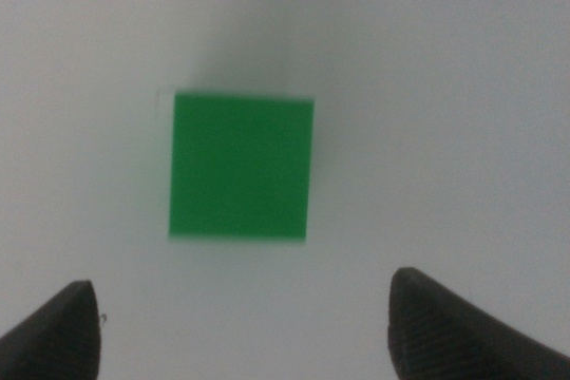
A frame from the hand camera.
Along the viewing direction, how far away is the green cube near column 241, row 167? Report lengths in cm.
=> Its depth is about 16.0 centimeters.
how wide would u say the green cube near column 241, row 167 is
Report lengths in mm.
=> Maybe 47 millimeters.
